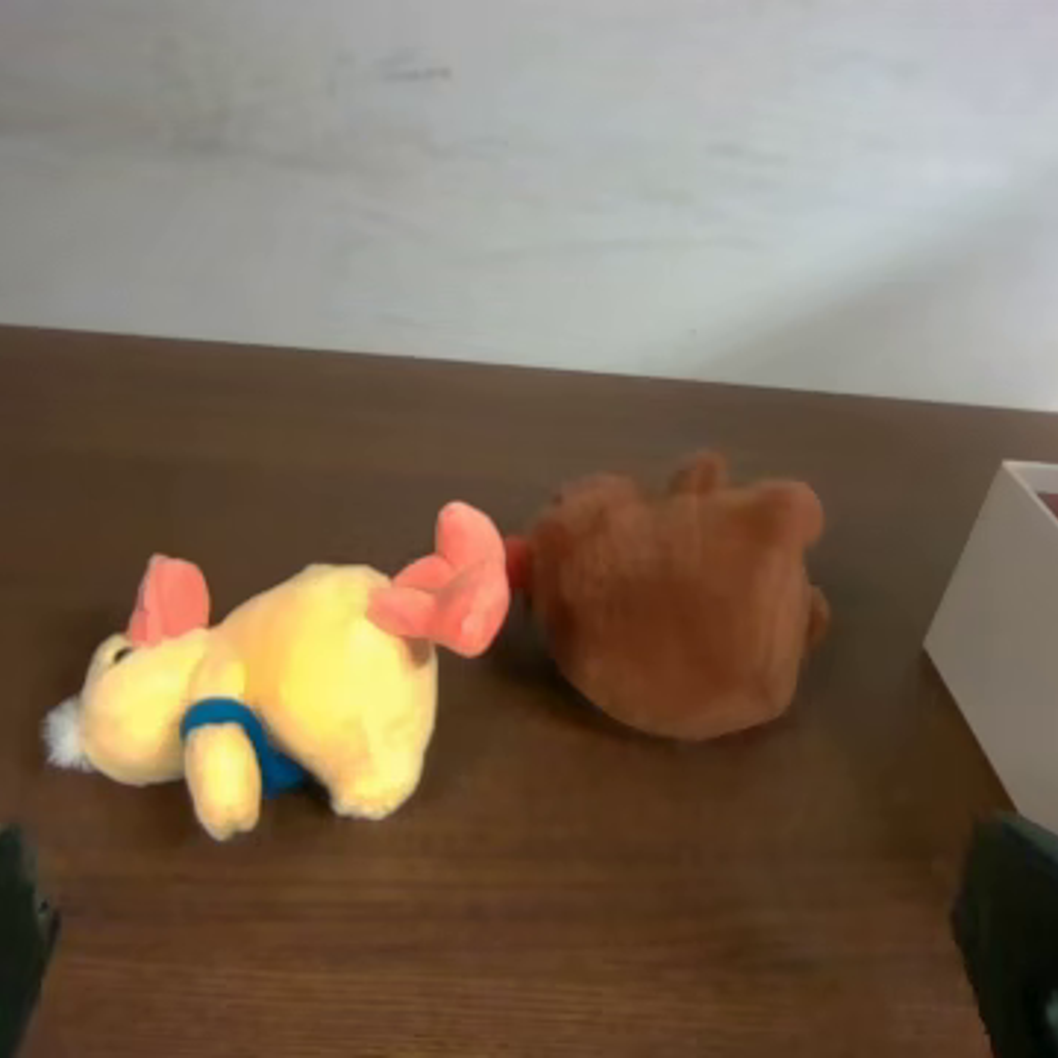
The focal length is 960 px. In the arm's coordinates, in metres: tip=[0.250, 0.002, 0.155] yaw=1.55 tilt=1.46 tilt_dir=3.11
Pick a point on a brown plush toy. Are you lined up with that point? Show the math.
Brown plush toy: pixel (680, 606)
Going straight down, the gripper lands: below the picture
Offset right in the picture: about 0.068 m
Offset up in the picture: about 0.199 m
Picture right, in the arm's axes = (cos(yaw), sin(yaw)) = (cos(1.55), sin(1.55)) = (0.021, 1.000)
Picture up, in the arm's axes = (-sin(yaw), cos(yaw)) = (-1.000, 0.021)
Move = offset right * picture right + offset up * picture up = 0.068 * (0.021, 1.000) + 0.199 * (-1.000, 0.021) = (-0.198, 0.072) m
New position = tip + move = (0.250, 0.002) + (-0.198, 0.072) = (0.052, 0.074) m
Length of the move = sqrt((-0.198)^2 + 0.072^2) = 0.211 m
Lined up (within 0.02 m)? 0.211 >= 0.02, so no
